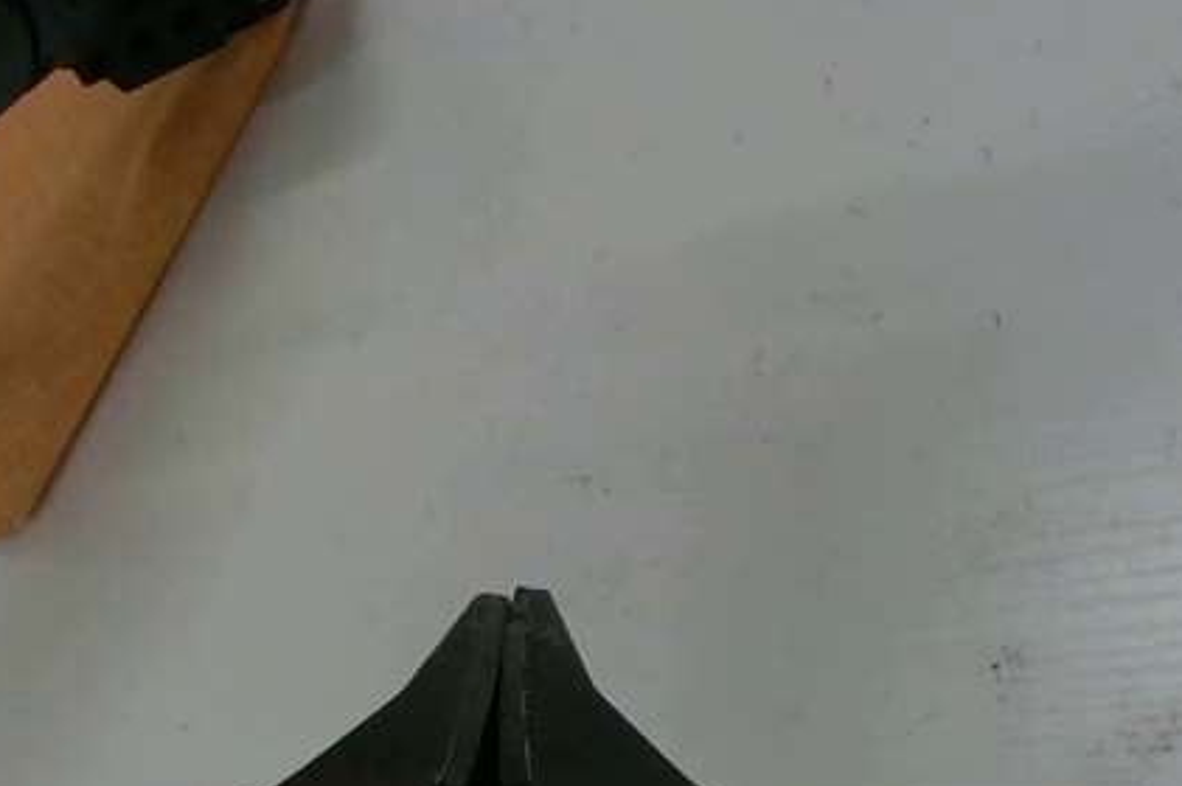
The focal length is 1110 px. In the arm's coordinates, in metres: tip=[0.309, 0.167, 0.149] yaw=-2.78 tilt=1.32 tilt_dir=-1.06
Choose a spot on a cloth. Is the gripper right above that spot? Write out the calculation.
Cloth: at (74, 270)
Spot straight below the gripper: (822, 746)
Gap right in the image ≈ -0.269 m
Gap up in the image ≈ 0.203 m
Image right, in the arm's axes = (cos(yaw), sin(yaw)) = (cos(-2.78), sin(-2.78)) = (-0.935, -0.354)
Image up, in the arm's axes = (-sin(yaw), cos(yaw)) = (0.354, -0.935)
Move = gap right × image right + gap up × image up = -0.269 × (-0.935, -0.354) + 0.203 × (0.354, -0.935) = (0.323, -0.095) m
Target = tip + move = (0.309, 0.167) + (0.323, -0.095) = (0.632, 0.072) m
Length of the move = √(0.323² + (-0.095)²) = 0.337 m
Lined up (within 0.02 m)? 0.337 ≥ 0.02, so no
